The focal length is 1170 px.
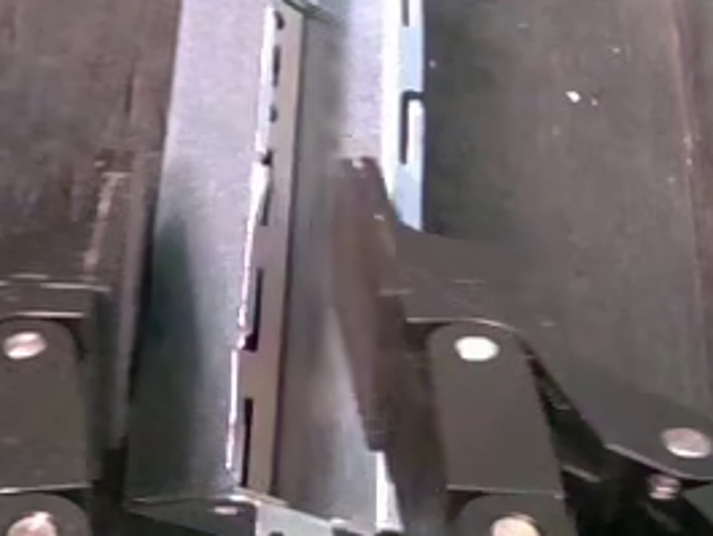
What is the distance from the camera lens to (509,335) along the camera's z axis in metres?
0.123

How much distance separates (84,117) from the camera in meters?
0.159

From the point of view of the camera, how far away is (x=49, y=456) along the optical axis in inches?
3.89

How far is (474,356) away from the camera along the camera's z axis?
0.386ft

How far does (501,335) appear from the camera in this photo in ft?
0.402
